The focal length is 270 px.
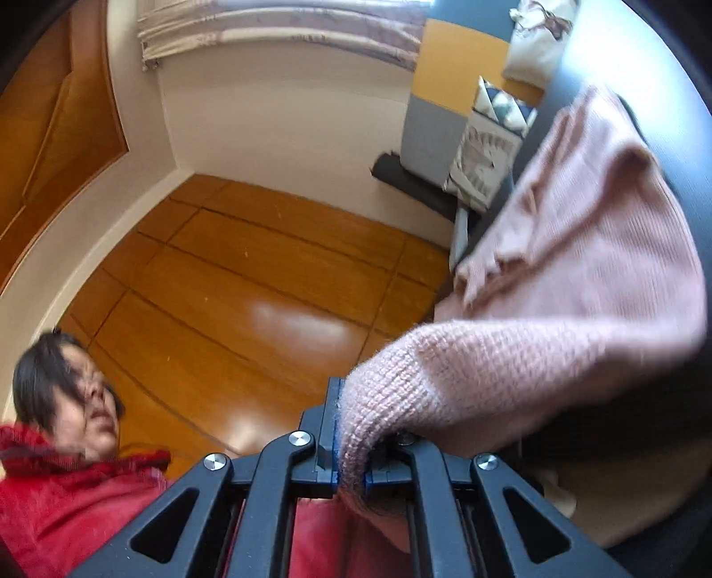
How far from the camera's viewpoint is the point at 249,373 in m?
1.11

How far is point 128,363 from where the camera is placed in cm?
102.0

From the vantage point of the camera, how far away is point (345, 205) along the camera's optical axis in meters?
1.69

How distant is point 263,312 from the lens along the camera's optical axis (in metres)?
1.27

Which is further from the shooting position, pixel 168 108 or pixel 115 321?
pixel 168 108

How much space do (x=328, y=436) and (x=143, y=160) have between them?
8.309 feet

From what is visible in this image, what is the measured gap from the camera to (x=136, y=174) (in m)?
1.50

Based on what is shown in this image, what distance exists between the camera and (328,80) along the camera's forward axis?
104.5 centimetres

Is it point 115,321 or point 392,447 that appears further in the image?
point 115,321

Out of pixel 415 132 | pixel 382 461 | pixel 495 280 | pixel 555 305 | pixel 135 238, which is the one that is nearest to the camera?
pixel 382 461

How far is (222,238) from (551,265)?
1.65 meters

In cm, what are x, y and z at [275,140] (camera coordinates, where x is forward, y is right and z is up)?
(144.5, -47.5, 108.0)

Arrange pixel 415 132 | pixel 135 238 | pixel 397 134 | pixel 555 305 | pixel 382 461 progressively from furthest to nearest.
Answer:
1. pixel 135 238
2. pixel 397 134
3. pixel 415 132
4. pixel 555 305
5. pixel 382 461

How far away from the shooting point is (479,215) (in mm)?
1004

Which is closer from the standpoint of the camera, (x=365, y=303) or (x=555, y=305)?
(x=555, y=305)

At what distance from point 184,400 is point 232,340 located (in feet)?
1.19

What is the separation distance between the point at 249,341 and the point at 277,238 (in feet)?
2.18

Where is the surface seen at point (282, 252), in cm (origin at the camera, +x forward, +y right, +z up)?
(147.3, -37.6, 32.6)

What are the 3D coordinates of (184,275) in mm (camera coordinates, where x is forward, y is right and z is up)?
(1324, -927, 198)

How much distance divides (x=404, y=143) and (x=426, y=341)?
1.25 meters

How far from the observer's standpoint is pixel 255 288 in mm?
1334

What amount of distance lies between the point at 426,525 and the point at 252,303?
133.8cm

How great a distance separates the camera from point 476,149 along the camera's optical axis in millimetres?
772
